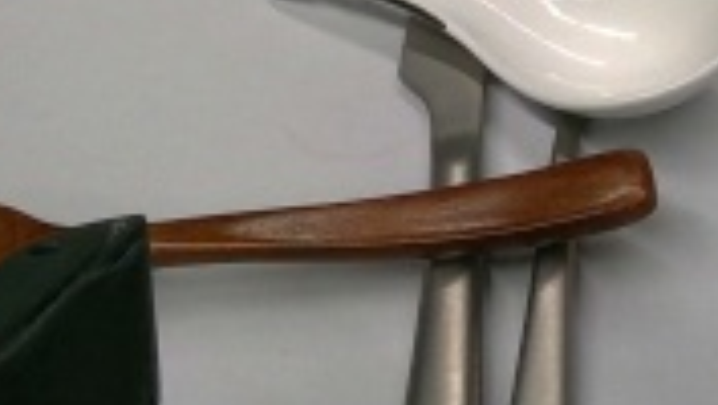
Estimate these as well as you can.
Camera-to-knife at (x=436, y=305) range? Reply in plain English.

Estimated at 6.1 inches.

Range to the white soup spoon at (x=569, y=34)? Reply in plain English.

I'd say 7.2 inches.

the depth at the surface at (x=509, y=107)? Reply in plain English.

It's roughly 7.4 inches from the lens.

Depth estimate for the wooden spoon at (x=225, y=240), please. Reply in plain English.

I'd say 6.5 inches.

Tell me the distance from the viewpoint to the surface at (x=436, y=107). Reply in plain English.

It's 7.5 inches away.

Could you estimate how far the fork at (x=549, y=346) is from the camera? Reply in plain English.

The depth is 5.7 inches.

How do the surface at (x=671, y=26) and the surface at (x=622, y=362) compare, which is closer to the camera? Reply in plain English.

The surface at (x=622, y=362) is closer to the camera.

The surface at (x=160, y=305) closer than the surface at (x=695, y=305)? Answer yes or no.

no

